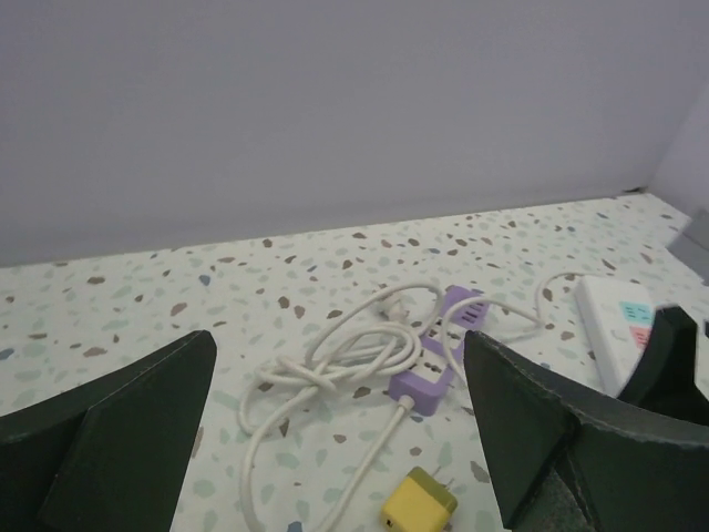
Please tell me the depth of pixel [435, 274] as seen from the camera.
[A] 7 centimeters
[B] 29 centimeters
[C] 56 centimeters
[D] 14 centimeters
=> [C] 56 centimeters
Depth-wise, pixel [70, 370] or the white power strip at [617, 314]: which comes first?
[A] pixel [70, 370]
[B] the white power strip at [617, 314]
=> [A] pixel [70, 370]
Guess how far pixel [692, 99] is from the lens.
[A] 109 centimeters
[B] 242 centimeters
[C] 162 centimeters
[D] 73 centimeters
=> [D] 73 centimeters
camera distance: pixel [59, 187] less than pixel [598, 232]?
[A] No
[B] Yes
=> [B] Yes
Pixel [609, 215] further away than pixel [211, 302]?
[A] No
[B] Yes
=> [B] Yes
